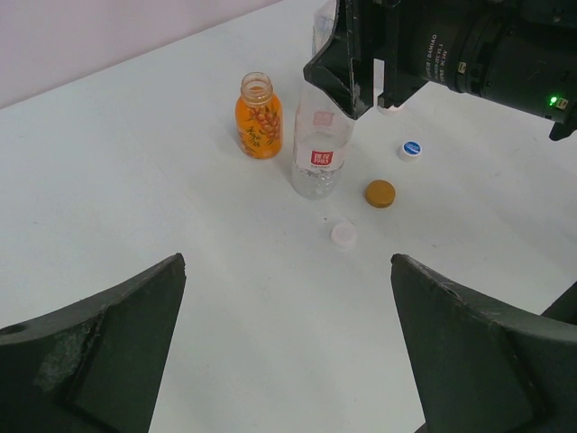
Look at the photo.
> Which has the lower depth value, the spot at (32, 143) or the spot at (256, 395)?
spot at (256, 395)
> Tell me the distance from the camera to the spot at (87, 14). Report lengths in cm.
54.0
> farther from camera: the spot at (120, 59) or the spot at (488, 240)?
spot at (120, 59)
> Where along the depth axis is the spot at (302, 354), counting from the camera? Report lengths in cm.
39.0
> What depth does the camera see the spot at (354, 361) at? Report lengths in cm.
38.7
> I want to know how far the spot at (354, 361) is from the spot at (256, 395). Report lengths in cm.
11.2
> Kindly provide the distance between the spot at (120, 59) and the spot at (302, 354). Report lengths in cm.
58.4
> I want to know how far the spot at (32, 143) is from the spot at (488, 240). Report lengths in cm.
67.0
